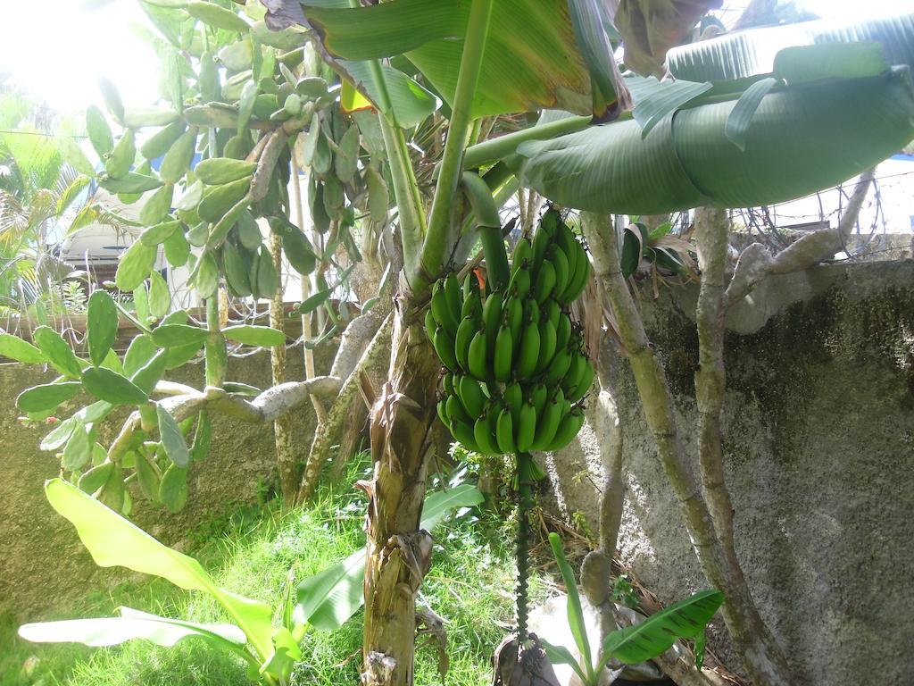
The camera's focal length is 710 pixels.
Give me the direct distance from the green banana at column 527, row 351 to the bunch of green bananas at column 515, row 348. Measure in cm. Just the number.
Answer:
3.3
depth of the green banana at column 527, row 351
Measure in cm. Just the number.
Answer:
176.1
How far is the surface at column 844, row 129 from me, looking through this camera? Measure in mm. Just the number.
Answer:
1491
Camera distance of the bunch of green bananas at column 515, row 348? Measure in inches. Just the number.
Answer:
69.8
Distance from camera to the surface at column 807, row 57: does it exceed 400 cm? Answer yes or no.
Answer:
No.
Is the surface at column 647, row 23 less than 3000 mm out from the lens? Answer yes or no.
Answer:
Yes.
